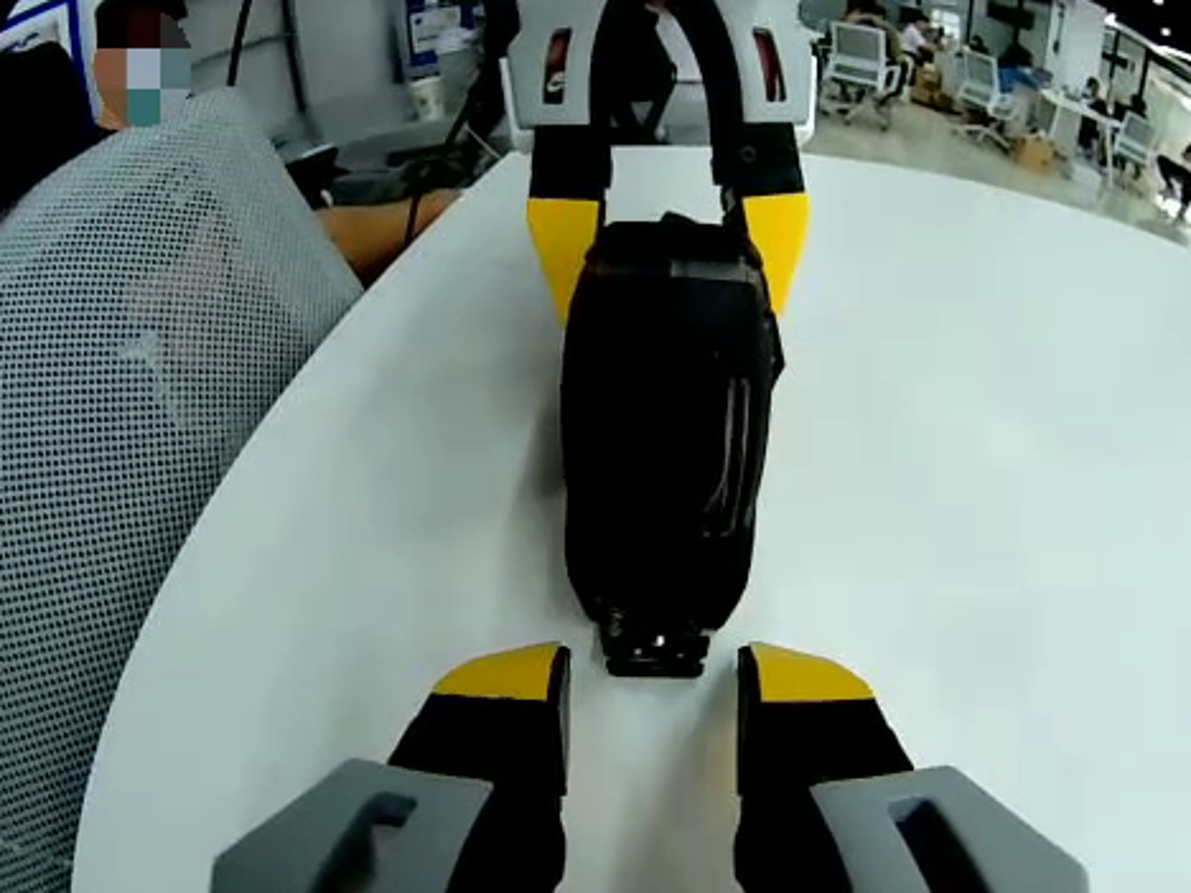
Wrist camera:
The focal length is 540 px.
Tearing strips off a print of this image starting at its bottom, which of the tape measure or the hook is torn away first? the hook
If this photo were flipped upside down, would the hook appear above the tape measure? yes
